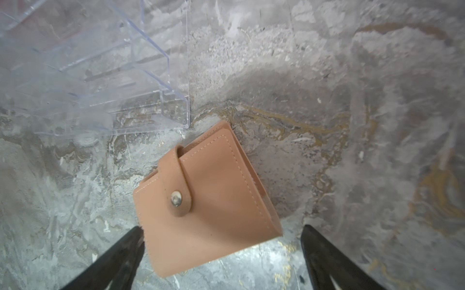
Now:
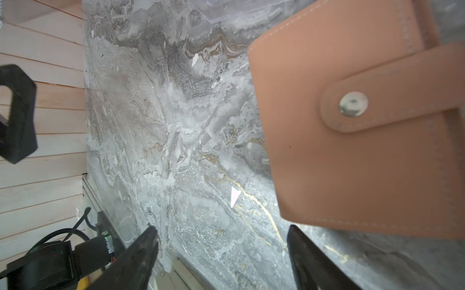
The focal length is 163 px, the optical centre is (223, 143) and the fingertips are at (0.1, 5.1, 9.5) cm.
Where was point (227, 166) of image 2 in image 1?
[87, 238]
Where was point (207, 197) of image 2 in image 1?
[80, 267]
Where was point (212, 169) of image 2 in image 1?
[79, 242]
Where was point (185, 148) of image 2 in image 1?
[62, 228]
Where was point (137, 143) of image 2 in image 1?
[25, 230]
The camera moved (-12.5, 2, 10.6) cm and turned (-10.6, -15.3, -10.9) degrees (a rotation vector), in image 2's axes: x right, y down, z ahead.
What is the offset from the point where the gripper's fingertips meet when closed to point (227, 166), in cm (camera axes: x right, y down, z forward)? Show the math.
In image 1: (87, 238)
Lens distortion: small
Without the rotation = (87, 238) rotated by (10.6, 15.3, 10.9) degrees = (145, 173)
Disparity in x = 145 - 227 = -82 px
Pixels from centre = 145 - 223 = -78 px
Depth = (focal length * move right - pixels from centre * move ahead) / disparity = (163 * (-12.5) - (-78) * 10.6) / (-82) = (-2037.5 - (-826.8)) / (-82) = -1210.7 / (-82) = 14.8 cm
Right of the camera = (x - centre x) * depth / focal length = (227 - 223) * 14.8 / 163 = 0.4 cm
Down from the camera = (y - centre y) * depth / focal length = (166 - 143) * 14.8 / 163 = 2.1 cm
Offset = (right, down, depth) - fingertips = (0.4, 2.1, 14.8) - (0.1, 5.1, 9.5) = (0.3, -3.0, 5.3) cm
Between the fingers? no
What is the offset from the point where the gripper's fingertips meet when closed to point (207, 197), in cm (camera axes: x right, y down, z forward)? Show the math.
In image 1: (80, 267)
Lens distortion: small
Without the rotation = (80, 267) rotated by (10.6, 15.3, 10.9) degrees = (139, 192)
Disparity in x = 139 - 207 = -68 px
Pixels from centre = 139 - 223 = -84 px
Depth = (focal length * move right - pixels from centre * move ahead) / disparity = (163 * (-12.5) - (-84) * 10.6) / (-68) = (-2037.5 - (-890.4)) / (-68) = -1147.1 / (-68) = 16.9 cm
Right of the camera ~ -1.6 cm
Down from the camera ~ 5.3 cm
Offset = (right, down, depth) - fingertips = (-1.6, 5.3, 16.9) - (0.1, 5.1, 9.5) = (-1.7, 0.2, 7.4) cm
Between the fingers? no
